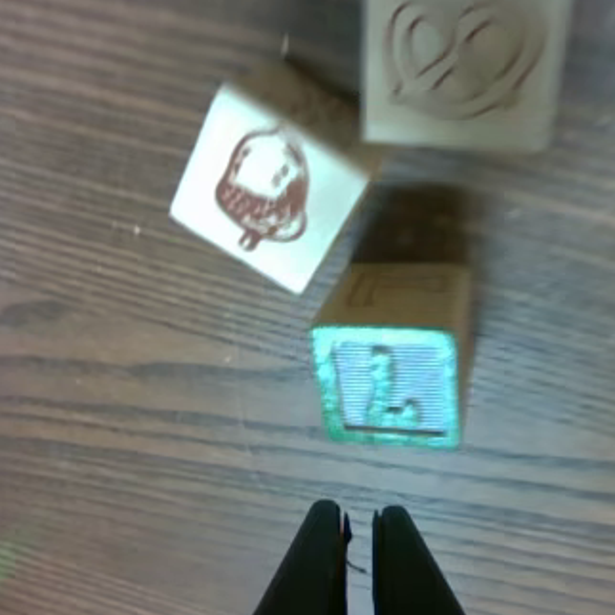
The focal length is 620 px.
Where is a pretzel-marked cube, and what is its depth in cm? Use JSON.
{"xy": [392, 323], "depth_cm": 12.0}
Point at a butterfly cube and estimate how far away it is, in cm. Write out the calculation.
Pixel: (465, 23)
Edge pixels: (368, 55), (562, 59)
Size in the image = √((562 − 368)² + (59 − 55)²) = 194 px
Real size ≈ 2.9 cm
Distance from the camera = focal length × real size / size in the image = 620 × 2.9 / 194 = 9.3 cm
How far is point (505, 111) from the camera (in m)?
0.096
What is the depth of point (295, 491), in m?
0.190
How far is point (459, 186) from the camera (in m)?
0.134
